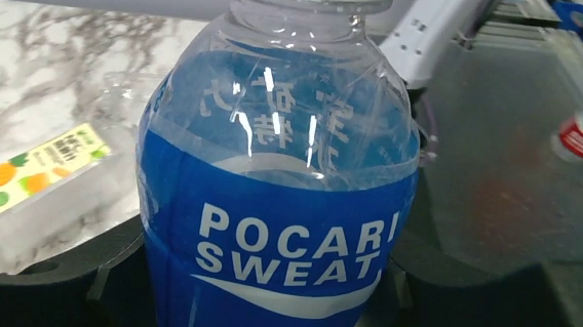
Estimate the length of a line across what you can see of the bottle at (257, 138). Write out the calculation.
Real size ≈ 5.4 cm
Opposite edges: (139, 138), (418, 138)
Size in the image = 418 - 139 = 279 px
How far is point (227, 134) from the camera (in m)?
0.064
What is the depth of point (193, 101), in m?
0.069
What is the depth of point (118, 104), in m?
0.586
